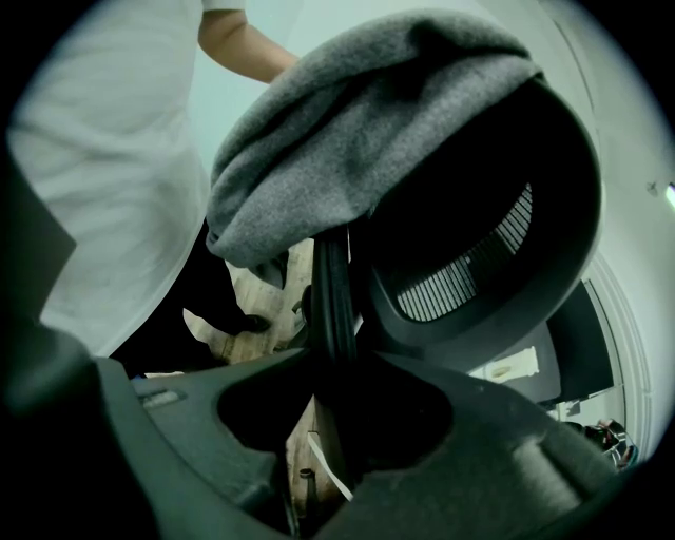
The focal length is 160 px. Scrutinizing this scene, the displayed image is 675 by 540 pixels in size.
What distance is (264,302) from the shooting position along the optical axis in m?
1.16

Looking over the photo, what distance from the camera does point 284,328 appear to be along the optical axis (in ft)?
3.63

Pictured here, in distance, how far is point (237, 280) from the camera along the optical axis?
3.814ft

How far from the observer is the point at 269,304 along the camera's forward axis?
1.16 metres

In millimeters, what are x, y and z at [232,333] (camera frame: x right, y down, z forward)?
(-713, 430, 917)

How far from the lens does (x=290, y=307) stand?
3.972ft

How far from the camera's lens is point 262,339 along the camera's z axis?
1010 millimetres

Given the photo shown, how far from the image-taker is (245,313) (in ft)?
3.47

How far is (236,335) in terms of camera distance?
3.125ft

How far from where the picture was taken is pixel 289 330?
3.645 ft

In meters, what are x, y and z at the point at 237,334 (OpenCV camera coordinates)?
(-0.700, 0.453, 0.959)
